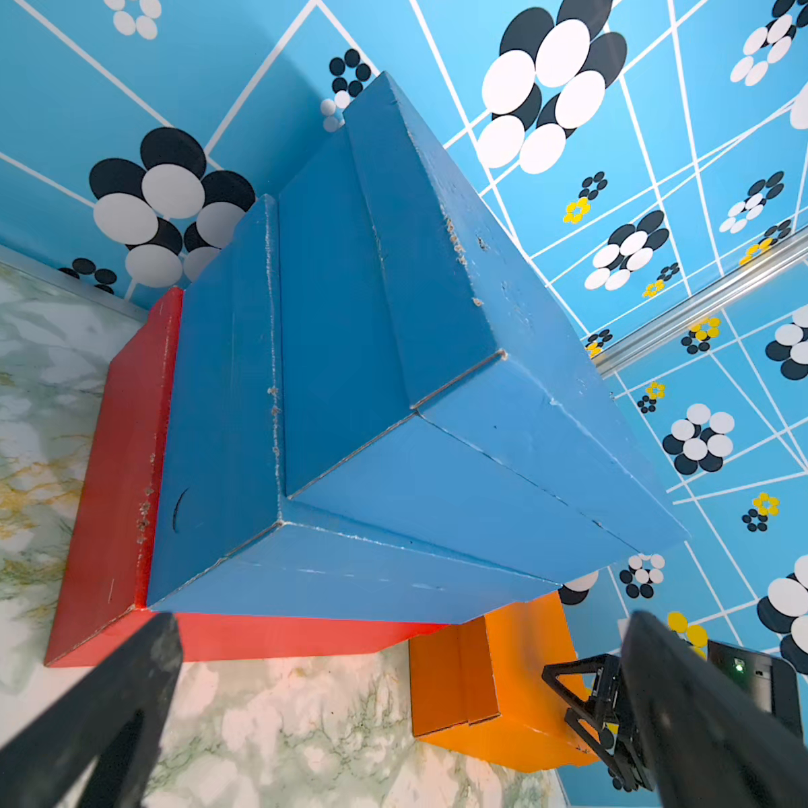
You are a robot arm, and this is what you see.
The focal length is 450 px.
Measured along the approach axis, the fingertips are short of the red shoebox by 117 millimeters.
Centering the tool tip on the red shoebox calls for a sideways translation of 169 millimeters to the left.
